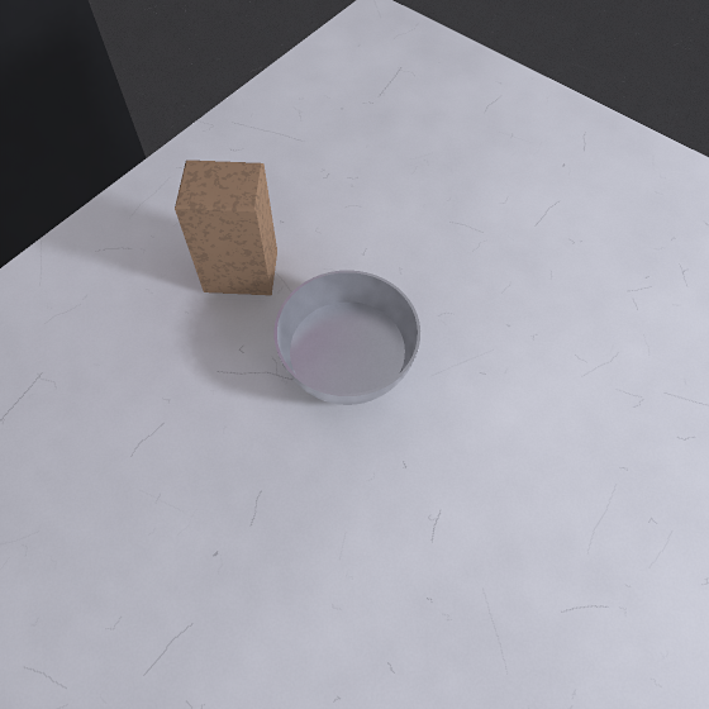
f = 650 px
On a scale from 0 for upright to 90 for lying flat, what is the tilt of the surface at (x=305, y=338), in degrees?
90°.
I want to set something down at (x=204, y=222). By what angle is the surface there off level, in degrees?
90°.
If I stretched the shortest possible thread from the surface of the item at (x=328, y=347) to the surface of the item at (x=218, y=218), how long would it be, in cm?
1.6 cm.
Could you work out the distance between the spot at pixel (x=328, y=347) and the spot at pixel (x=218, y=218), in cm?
6.7 cm.
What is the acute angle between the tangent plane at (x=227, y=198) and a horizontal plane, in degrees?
0°.
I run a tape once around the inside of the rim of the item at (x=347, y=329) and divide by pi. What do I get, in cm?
5.5 cm.
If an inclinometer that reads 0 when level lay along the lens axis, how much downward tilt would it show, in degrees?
61°.
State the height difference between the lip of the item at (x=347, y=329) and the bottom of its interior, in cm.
1.6 cm.
